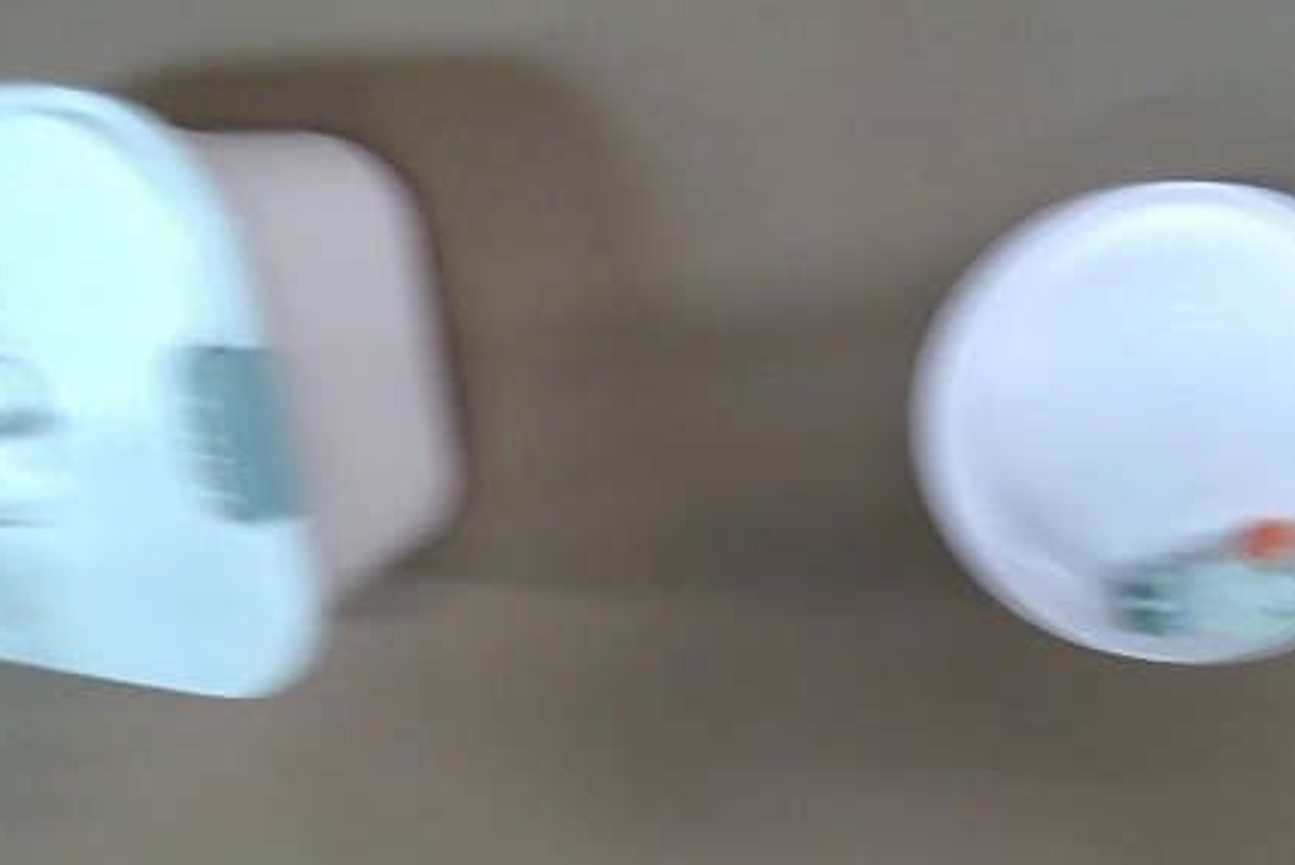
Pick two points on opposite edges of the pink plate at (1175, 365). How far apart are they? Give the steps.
Real size ≈ 18.2 cm
Edge pixels: (1190, 183), (1190, 663)
Size in the image = 663 − 183 = 480 px
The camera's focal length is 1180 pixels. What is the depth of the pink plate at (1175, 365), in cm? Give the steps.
Distance = focal length × real size / size in the image = 1180 × 18.2 / 480 = 44.7 cm
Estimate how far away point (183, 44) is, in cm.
54.5
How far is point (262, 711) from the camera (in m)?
0.713
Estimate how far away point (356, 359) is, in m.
0.487
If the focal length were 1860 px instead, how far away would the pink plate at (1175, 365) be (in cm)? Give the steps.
Distance = focal length × real size / size in the image = 1860 × 18.2 / 480 = 70.5 cm
